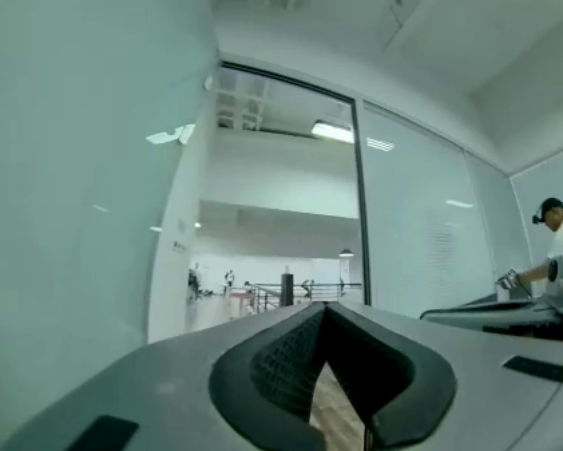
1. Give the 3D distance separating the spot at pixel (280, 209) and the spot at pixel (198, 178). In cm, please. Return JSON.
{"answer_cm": 115.9}
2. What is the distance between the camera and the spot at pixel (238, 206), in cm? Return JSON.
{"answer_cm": 279.1}
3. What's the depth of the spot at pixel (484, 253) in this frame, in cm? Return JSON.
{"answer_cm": 110.0}
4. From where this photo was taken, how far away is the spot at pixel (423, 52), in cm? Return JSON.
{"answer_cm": 153.9}
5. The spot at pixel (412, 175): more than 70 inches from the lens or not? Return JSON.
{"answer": false}
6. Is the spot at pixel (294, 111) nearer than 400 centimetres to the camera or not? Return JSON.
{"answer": true}
